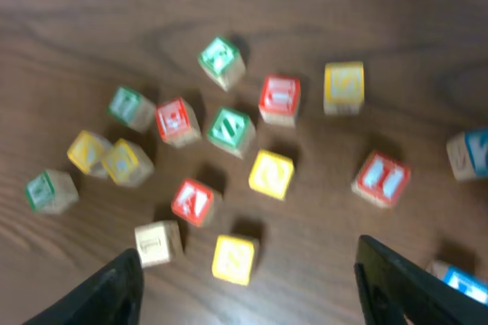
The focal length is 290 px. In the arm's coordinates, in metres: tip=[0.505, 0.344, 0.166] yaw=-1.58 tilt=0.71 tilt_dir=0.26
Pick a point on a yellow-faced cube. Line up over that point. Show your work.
Yellow-faced cube: at (272, 171)
Where the gripper would land: (283, 248)
Error right in the picture ~ -0.005 m
Error up in the picture ~ 0.060 m
Picture right, in the arm's axes = (cos(yaw), sin(yaw)) = (cos(-1.58), sin(-1.58)) = (-0.009, -1.000)
Picture up, in the arm's axes = (-sin(yaw), cos(yaw)) = (1.000, -0.009)
Move = error right * picture right + error up * picture up = -0.005 * (-0.009, -1.000) + 0.060 * (1.000, -0.009) = (0.060, 0.004) m
Target = tip + move = (0.505, 0.344) + (0.060, 0.004) = (0.565, 0.348) m
Distance to move = sqrt(0.060**2 + 0.004**2) = 0.060 m
Lined up before moving (within 0.02 m)? 0.060 >= 0.02, so no
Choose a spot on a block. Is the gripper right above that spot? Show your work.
Block: at (483, 149)
Where the gripper would land: (283, 248)
Error right in the picture ~ 0.144 m
Error up in the picture ~ 0.070 m
Picture right, in the arm's axes = (cos(yaw), sin(yaw)) = (cos(-1.58), sin(-1.58)) = (-0.009, -1.000)
Picture up, in the arm's axes = (-sin(yaw), cos(yaw)) = (1.000, -0.009)
Move = error right * picture right + error up * picture up = 0.144 * (-0.009, -1.000) + 0.070 * (1.000, -0.009) = (0.069, -0.145) m
Target = tip + move = (0.505, 0.344) + (0.069, -0.145) = (0.574, 0.199) m
Distance to move = sqrt(0.069**2 + (-0.145)**2) = 0.161 m
Lined up (within 0.02 m)? 0.161 >= 0.02, so no
